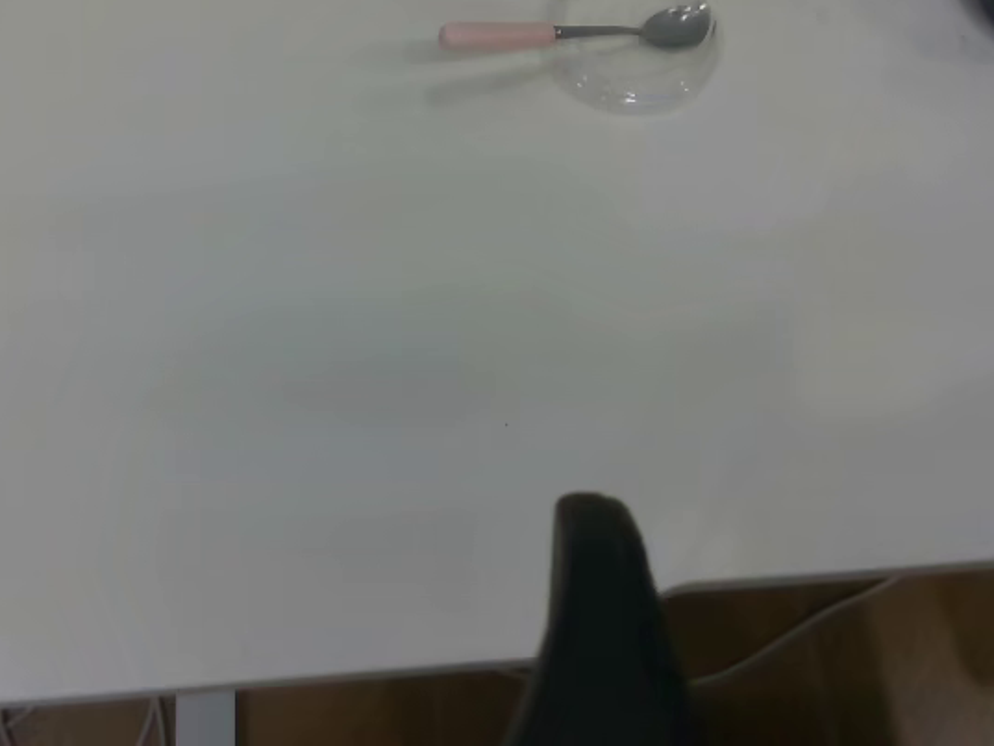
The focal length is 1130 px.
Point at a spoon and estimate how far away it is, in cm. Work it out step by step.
Pixel: (683, 24)
Edge pixels: (441, 46), (711, 24)
Size in pixels = √((711 − 441)² + (46 − 24)²) = 271 px
Real size ≈ 14.0 cm
Depth = focal length × real size / size in pixels = 1130 × 14.0 / 271 = 58.4 cm
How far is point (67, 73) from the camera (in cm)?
57.5
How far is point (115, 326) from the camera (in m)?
0.515
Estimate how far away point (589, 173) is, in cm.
54.7
